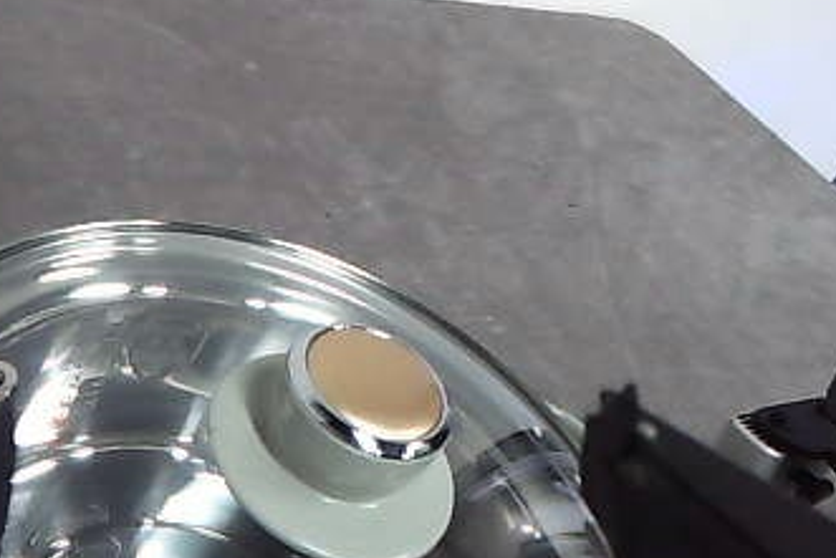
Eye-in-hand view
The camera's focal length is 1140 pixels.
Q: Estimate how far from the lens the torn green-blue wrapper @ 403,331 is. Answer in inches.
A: There isn't a torn green-blue wrapper in this view.
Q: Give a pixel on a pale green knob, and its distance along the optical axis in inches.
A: 349,433, 11 inches
